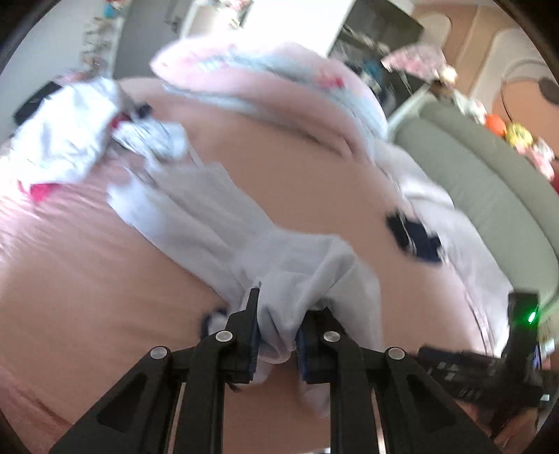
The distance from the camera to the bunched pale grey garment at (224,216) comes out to 0.291 meters.
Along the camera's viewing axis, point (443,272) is 0.447 meters out.
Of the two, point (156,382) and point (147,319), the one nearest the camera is point (156,382).
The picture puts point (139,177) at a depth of 0.297 meters.
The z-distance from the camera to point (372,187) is 0.623 meters.
